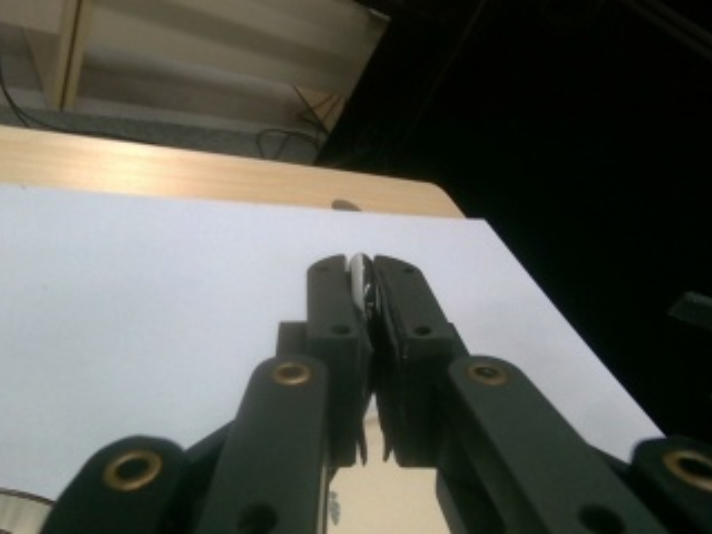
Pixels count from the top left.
distance from camera to the point at <468, 139>? [mm] 1516mm.
If you measured straight from the point at <468, 139> to the point at <94, 154> with a ruler, what would you get? [mm] 1263mm.
Quick one: how much further out is the point at <94, 154> than the point at <343, 483>? [mm] 116mm.
closer one? the point at <497, 399> / the point at <38, 45> The point at <497, 399>.
Find the distance between the point at <577, 397> and the camera. [mm] 554mm.
What is the Euclidean distance between the point at <343, 483> and the point at <38, 45>? [mm] 1597mm.
Depth estimate for the point at <234, 38>, please. [mm] 1572mm.
